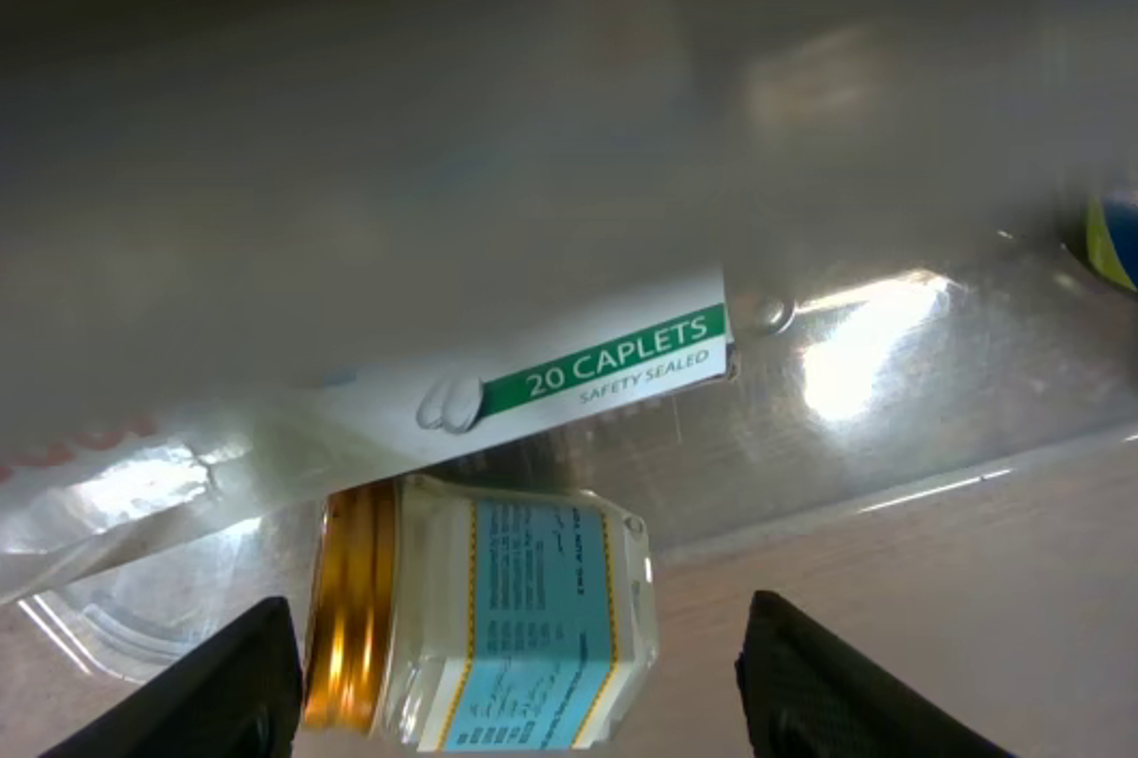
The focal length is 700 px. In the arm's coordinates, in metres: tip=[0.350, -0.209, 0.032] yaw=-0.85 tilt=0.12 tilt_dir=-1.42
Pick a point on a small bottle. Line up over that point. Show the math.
Small bottle: at (482, 632)
Spot straight below the gripper: (519, 576)
Offset right in the image ≈ -0.006 m
Offset up in the image ≈ -0.004 m
Image right, in the arm's axes = (cos(yaw), sin(yaw)) = (cos(-0.85), sin(-0.85)) = (0.660, -0.751)
Image up, in the arm's axes = (-sin(yaw), cos(yaw)) = (0.751, 0.660)
Move = offset right × image right + offset up × image up = -0.006 × (0.660, -0.751) + (-0.004) × (0.751, 0.660) = (-0.007, 0.002) m
Goal = tip + move = (0.350, -0.209) + (-0.007, 0.002) = (0.343, -0.207) m
Length of the move = √((-0.007)² + 0.002²) = 0.007 m
Lined up already (within 0.02 m)? 0.007 < 0.02, so yes
